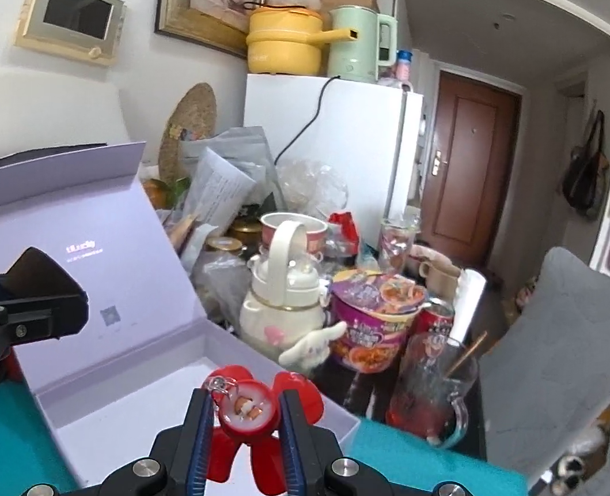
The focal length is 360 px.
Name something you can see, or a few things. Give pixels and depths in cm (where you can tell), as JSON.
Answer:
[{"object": "teal mat", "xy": [474, 484]}, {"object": "small red fan toy", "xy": [247, 414], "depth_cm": 9.5}, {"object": "open lavender cardboard box", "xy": [138, 402], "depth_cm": 32.2}]

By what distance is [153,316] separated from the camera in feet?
1.17

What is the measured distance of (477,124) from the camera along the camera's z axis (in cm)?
325.1

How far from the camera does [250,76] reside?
96.3 cm

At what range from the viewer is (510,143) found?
3.17 metres

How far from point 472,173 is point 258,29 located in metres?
3.17

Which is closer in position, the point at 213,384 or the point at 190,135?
the point at 213,384

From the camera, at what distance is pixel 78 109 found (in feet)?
1.71

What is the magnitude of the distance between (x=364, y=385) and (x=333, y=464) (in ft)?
1.31

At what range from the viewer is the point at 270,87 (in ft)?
3.13

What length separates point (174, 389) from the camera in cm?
35.3

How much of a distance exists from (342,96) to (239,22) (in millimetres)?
384

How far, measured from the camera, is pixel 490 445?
1.810 feet

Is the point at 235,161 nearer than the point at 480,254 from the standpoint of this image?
Yes

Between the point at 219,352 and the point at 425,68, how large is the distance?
3.61m

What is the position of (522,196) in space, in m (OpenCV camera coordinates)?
(2.091, -0.560, 2.920)

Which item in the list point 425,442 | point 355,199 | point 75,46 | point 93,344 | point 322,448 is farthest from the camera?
point 355,199

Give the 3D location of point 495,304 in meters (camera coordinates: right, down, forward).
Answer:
(1.657, 0.414, 2.725)
